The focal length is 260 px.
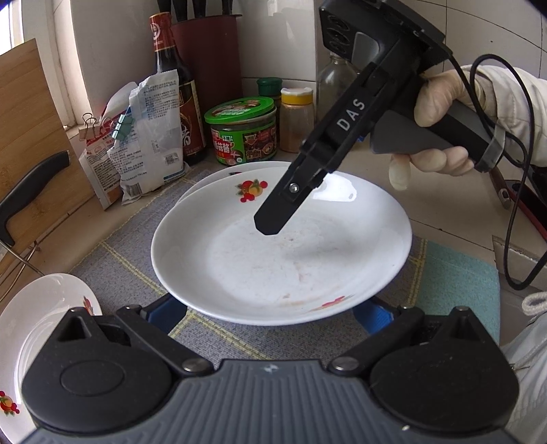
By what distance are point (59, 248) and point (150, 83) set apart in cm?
24.7

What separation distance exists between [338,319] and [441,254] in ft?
0.433

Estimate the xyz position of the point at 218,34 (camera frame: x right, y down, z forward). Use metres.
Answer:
(-0.080, -0.299, 0.300)

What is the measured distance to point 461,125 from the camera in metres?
0.138

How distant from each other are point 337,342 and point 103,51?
0.472m

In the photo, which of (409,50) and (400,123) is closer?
(409,50)

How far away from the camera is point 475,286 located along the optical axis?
18.0 cm

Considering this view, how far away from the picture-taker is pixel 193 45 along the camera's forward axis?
0.292m

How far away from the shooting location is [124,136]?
268mm

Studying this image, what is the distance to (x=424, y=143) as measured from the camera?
0.153 metres

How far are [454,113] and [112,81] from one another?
1.430 feet

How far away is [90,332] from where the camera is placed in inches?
2.57

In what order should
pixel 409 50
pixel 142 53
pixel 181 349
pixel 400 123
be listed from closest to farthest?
pixel 181 349 → pixel 409 50 → pixel 400 123 → pixel 142 53

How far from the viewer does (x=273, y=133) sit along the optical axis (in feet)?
1.134

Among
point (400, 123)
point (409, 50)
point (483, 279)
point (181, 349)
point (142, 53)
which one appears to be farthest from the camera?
point (142, 53)

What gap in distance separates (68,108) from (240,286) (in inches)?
18.06

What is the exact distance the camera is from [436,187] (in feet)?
0.984

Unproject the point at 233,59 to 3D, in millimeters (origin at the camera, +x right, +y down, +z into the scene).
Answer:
(-63, -283, 352)

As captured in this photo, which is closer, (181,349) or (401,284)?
(181,349)

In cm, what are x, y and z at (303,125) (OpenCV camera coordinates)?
(4.8, -15.3, 35.3)

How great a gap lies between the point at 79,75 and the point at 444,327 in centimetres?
47.6

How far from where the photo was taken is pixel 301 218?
0.658ft

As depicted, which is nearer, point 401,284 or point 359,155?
point 401,284
